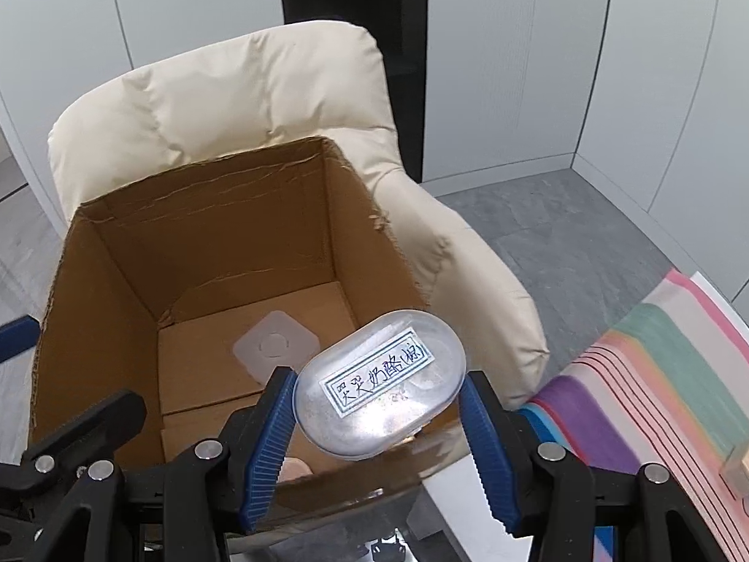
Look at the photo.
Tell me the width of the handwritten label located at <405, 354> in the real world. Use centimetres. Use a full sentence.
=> A grasp on the handwritten label located at <405, 354> requires a jaw opening of about 1.2 cm.
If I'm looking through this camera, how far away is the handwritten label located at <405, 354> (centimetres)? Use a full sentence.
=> The handwritten label located at <405, 354> lies at roughly 11.5 cm from the camera.
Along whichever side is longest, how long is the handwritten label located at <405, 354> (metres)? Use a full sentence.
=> The longest side of the handwritten label located at <405, 354> is approximately 0.034 m.
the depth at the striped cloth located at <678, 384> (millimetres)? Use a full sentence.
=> From the lens, the striped cloth located at <678, 384> is about 335 mm away.
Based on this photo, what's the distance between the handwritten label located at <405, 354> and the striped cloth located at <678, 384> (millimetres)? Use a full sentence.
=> The direct distance between the handwritten label located at <405, 354> and the striped cloth located at <678, 384> works out to 435 mm.
